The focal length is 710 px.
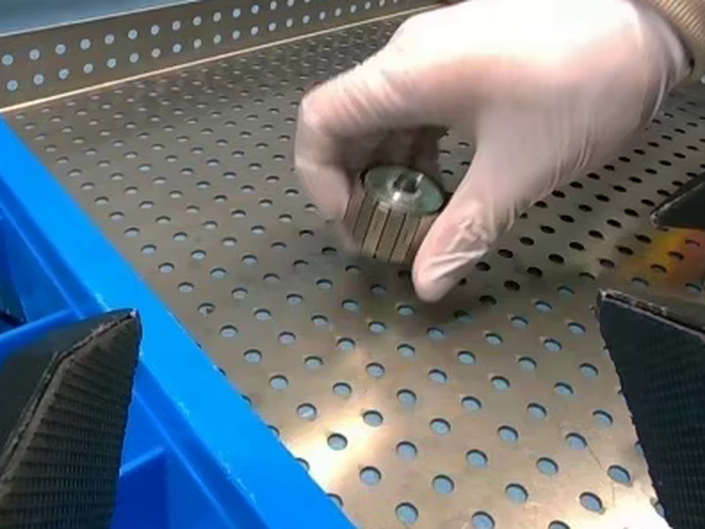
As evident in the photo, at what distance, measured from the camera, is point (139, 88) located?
0.41m

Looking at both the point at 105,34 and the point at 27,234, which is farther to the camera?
the point at 105,34

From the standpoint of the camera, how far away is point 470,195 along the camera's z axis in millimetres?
246

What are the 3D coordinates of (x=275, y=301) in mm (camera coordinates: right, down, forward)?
(-29, 14, 267)

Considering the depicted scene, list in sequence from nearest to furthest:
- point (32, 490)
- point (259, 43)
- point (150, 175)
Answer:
point (32, 490) → point (150, 175) → point (259, 43)

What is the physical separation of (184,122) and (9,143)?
0.15 meters

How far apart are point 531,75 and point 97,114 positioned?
0.25 meters

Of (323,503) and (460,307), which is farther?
(460,307)

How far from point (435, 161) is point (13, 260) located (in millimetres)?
168

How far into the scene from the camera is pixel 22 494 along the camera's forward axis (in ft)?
0.21

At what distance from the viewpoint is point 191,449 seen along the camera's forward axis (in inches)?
5.83

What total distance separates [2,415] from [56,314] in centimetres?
13.0

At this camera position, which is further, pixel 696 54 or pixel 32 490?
pixel 696 54

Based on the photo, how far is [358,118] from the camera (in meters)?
0.25

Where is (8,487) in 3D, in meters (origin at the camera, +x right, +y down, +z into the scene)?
(-0.032, 0.020, 0.063)

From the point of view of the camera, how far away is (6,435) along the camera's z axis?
0.07 meters

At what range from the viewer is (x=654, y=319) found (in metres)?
0.09

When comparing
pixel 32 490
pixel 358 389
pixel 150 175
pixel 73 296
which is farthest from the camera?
pixel 150 175

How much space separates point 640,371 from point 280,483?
0.07 m

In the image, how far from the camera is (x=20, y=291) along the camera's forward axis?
235 mm

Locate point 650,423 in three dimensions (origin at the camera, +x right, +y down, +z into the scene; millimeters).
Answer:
(39, 21, 97)

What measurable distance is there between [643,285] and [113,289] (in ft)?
0.72

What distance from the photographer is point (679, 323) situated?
90 millimetres
